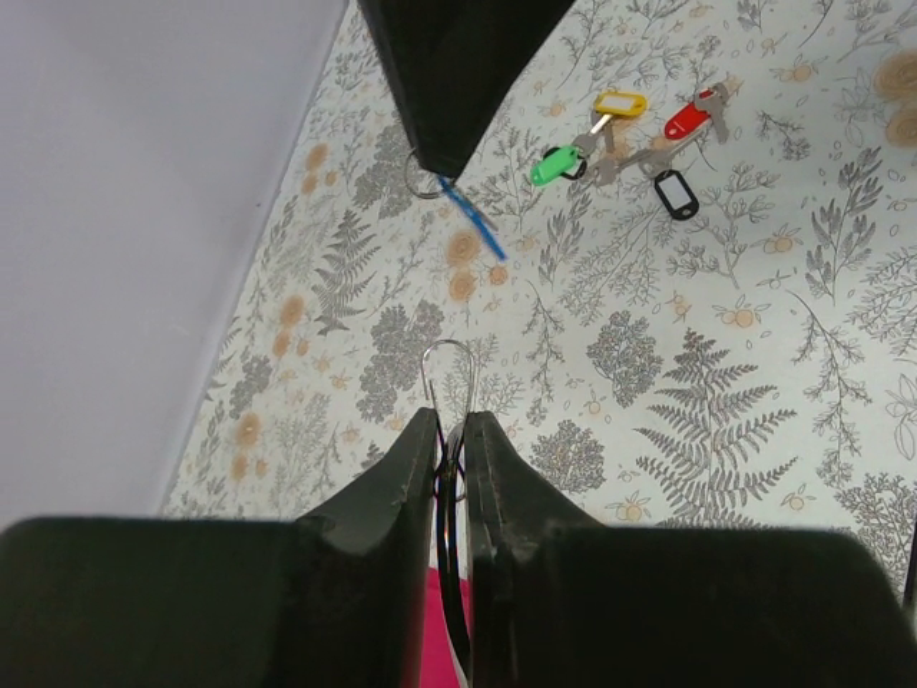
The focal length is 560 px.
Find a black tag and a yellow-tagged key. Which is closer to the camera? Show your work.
Black tag: pixel (669, 185), depth ≈ 43.8 cm
Yellow-tagged key: pixel (609, 103), depth ≈ 48.6 cm
Comparison: 43.8 < 48.6
Answer: black tag
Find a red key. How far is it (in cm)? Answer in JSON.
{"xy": [689, 118], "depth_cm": 44.7}
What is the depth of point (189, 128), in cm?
67.7
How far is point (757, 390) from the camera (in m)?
0.366
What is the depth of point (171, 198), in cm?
67.1
